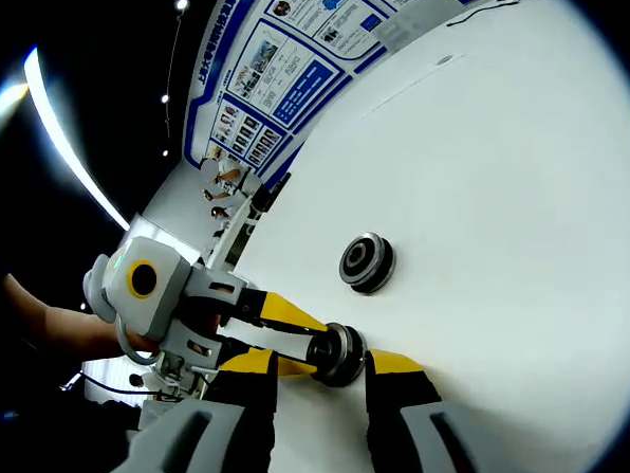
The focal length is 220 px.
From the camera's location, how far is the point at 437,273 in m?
0.116

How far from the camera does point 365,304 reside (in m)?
0.152

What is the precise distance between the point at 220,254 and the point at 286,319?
2065 millimetres

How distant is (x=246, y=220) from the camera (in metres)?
2.109

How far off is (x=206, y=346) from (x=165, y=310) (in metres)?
0.044

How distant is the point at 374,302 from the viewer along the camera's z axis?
0.477 ft

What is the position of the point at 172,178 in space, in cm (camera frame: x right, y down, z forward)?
(-303.0, -126.9, 397.0)

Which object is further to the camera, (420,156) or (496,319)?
(420,156)

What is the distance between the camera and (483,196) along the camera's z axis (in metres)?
0.110

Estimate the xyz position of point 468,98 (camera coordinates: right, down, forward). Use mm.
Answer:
(162, -150, 163)

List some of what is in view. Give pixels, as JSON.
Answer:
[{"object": "ring", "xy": [353, 356]}]

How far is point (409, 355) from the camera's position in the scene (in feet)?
0.331

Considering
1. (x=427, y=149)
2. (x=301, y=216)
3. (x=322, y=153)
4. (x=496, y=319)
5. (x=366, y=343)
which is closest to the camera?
(x=496, y=319)

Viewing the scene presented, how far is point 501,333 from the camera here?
0.066 m

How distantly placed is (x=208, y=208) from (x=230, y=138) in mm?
1643

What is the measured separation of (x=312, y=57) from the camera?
1685mm

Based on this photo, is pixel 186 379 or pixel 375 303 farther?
pixel 186 379

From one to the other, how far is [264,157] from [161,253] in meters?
3.514
